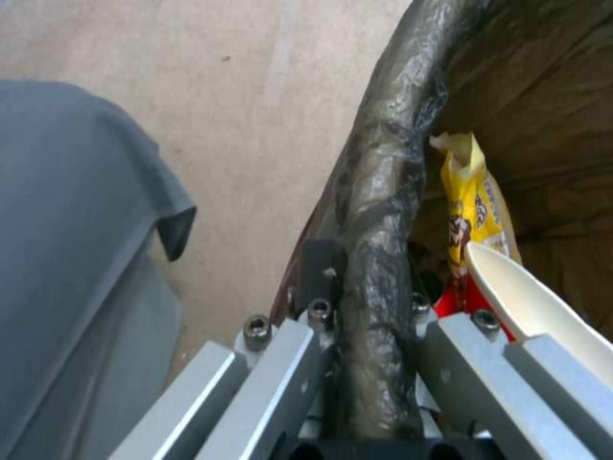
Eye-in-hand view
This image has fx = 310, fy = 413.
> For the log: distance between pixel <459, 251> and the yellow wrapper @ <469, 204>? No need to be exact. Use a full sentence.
In the real scene, pixel <459, 251> and the yellow wrapper @ <469, 204> are separated by 27 millimeters, point to point.
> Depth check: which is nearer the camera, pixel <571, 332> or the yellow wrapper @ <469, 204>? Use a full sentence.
Of pixel <571, 332> and the yellow wrapper @ <469, 204>, the one in front from the camera's view is pixel <571, 332>.
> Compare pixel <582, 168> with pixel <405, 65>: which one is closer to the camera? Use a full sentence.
Pixel <582, 168> and pixel <405, 65> differ in depth, and the closer of them is pixel <405, 65>.
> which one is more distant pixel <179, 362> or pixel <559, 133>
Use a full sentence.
From the camera's viewpoint, the farther of pixel <179, 362> and pixel <559, 133> is pixel <179, 362>.
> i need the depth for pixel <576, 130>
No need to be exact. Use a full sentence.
The distance from the camera to pixel <576, 130> is 208 millimeters.
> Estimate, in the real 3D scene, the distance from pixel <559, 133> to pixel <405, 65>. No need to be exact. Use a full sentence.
Between pixel <559, 133> and pixel <405, 65>, the distance is 167 millimeters.
